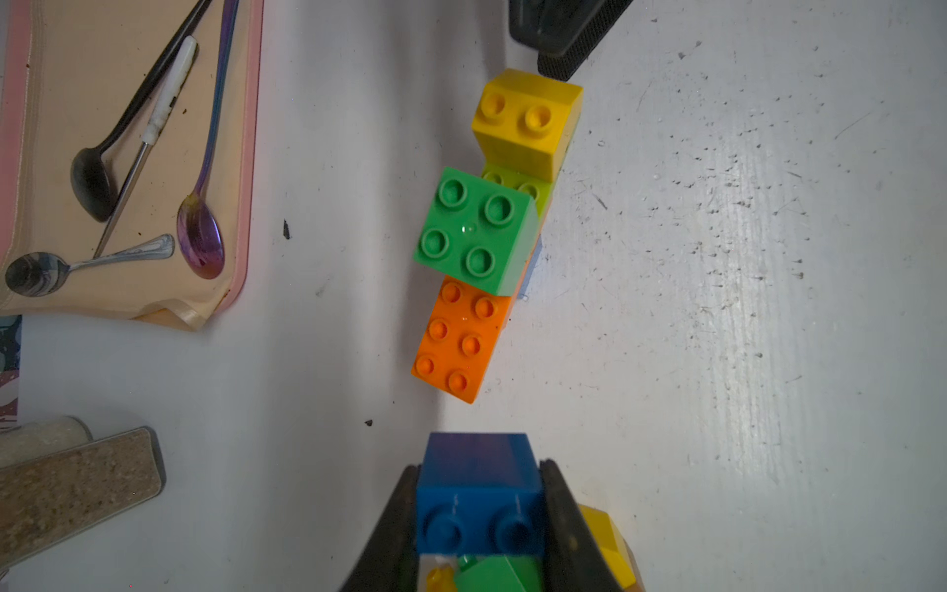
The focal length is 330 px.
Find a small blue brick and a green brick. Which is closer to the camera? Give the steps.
Small blue brick: pixel (481, 502), depth ≈ 7.8 cm
Green brick: pixel (481, 227), depth ≈ 10.7 cm
Comparison: 7.8 < 10.7
Closer to the camera: small blue brick
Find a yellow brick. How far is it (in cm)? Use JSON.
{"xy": [530, 107], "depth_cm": 11.5}
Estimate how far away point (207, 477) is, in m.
0.24
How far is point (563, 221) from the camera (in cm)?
19.5
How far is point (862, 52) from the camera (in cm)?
16.6
